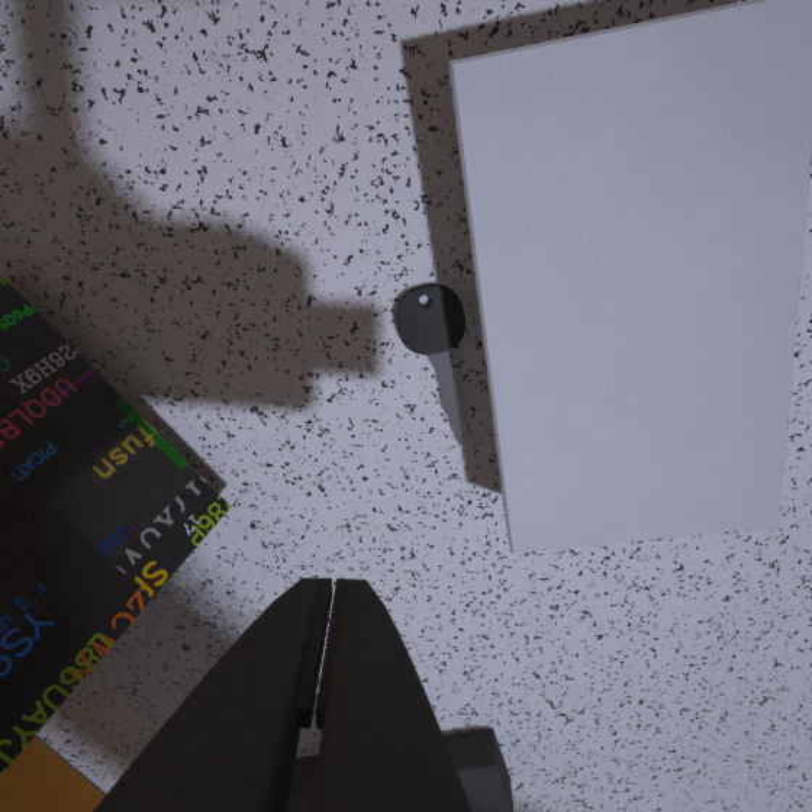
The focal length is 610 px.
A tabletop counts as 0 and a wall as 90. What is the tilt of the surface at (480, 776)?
0°
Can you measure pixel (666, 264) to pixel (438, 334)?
6.7cm
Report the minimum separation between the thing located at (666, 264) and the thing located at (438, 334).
0.4cm
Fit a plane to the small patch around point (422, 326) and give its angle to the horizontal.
0°
